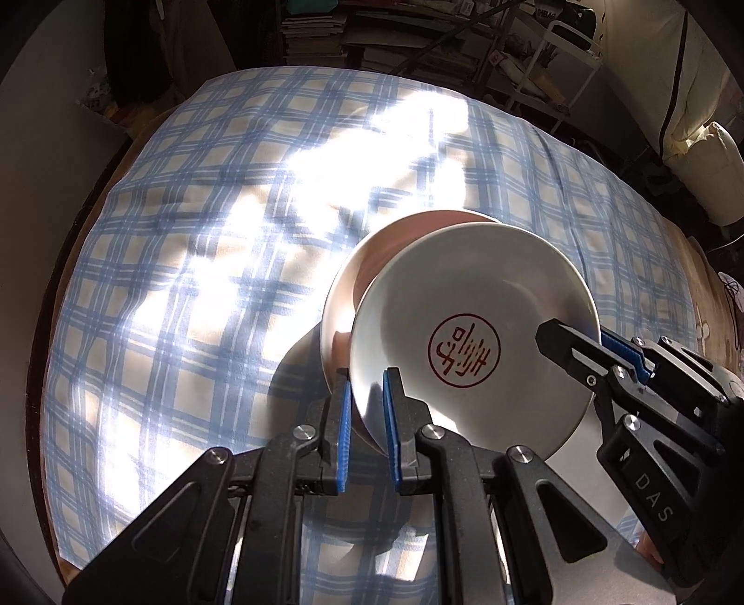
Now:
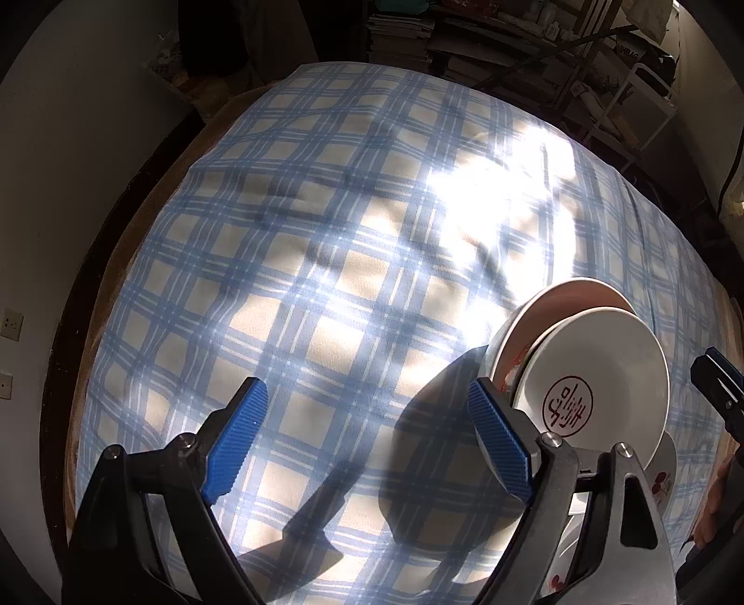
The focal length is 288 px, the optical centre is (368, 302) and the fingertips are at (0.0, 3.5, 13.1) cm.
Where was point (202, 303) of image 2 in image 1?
[116, 307]
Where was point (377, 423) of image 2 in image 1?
[251, 390]
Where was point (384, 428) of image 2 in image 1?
[258, 395]
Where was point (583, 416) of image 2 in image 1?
[488, 361]
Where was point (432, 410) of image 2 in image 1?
[303, 373]
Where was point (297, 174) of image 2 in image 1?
[183, 181]
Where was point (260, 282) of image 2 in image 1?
[155, 279]
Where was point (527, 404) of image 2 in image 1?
[392, 355]
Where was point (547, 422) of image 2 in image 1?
[438, 369]
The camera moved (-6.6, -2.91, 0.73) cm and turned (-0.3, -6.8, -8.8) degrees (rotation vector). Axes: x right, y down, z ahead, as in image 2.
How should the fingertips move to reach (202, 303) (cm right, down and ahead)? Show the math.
In image 1: (116, 307)
Lens distortion: too large to triangulate
Depth ≈ 19.2 cm
Right of the camera ≈ -12.6 cm
Down from the camera ≈ 0.0 cm
Offset = (right, down, depth) − fingertips = (-12.6, 0.0, 19.2) − (0.0, 3.5, 13.1) = (-12.6, -3.5, 6.1) cm
Is that point where the fingertips would close? no
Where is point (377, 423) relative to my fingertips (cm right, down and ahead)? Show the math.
In image 1: (251, 390)
Lens distortion: too large to triangulate
Depth ≈ 16.4 cm
Right of the camera ≈ 0.5 cm
Down from the camera ≈ 7.3 cm
Offset = (right, down, depth) − fingertips = (0.5, 7.3, 16.4) − (0.0, 3.5, 13.1) = (0.5, 3.8, 3.3) cm
Is that point where the fingertips would close? no
